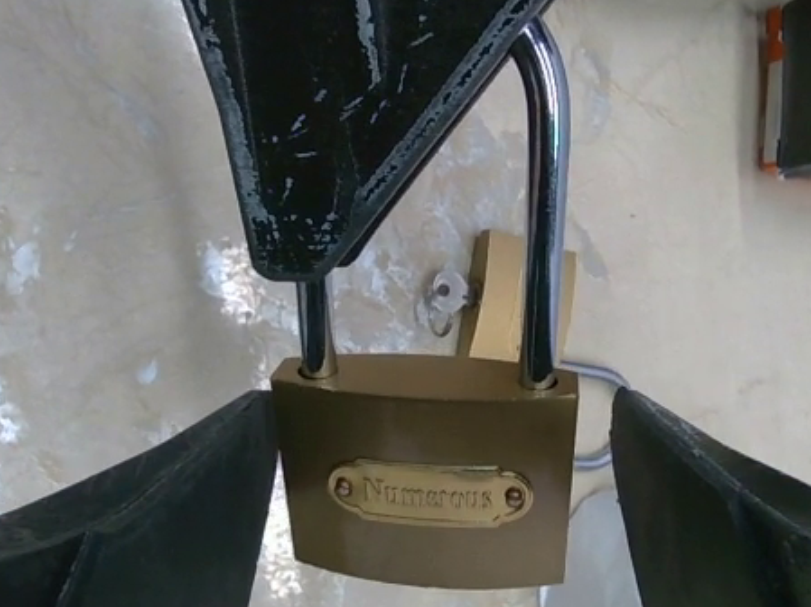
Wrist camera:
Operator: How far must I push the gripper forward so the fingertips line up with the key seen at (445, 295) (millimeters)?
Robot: about 138 mm
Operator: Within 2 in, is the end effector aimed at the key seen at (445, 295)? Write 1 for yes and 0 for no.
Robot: 0
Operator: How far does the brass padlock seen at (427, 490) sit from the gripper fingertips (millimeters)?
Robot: about 22 mm
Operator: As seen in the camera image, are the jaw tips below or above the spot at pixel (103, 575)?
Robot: above
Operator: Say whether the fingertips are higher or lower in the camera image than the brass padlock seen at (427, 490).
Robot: higher
